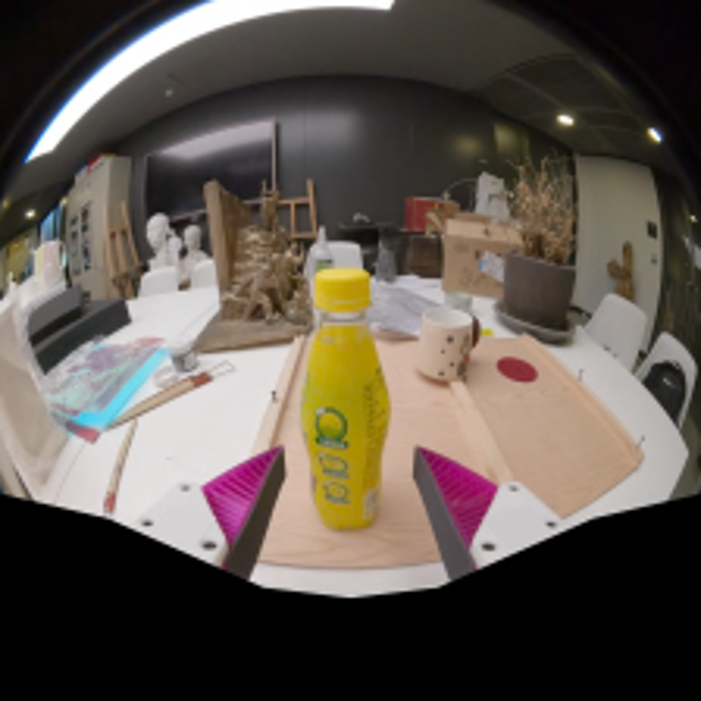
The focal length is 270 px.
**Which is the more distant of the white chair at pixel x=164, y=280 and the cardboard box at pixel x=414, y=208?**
cardboard box

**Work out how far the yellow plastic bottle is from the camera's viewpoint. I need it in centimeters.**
15.5

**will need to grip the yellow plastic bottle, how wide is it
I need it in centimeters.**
4.9

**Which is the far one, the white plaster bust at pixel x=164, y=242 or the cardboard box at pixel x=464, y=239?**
white plaster bust

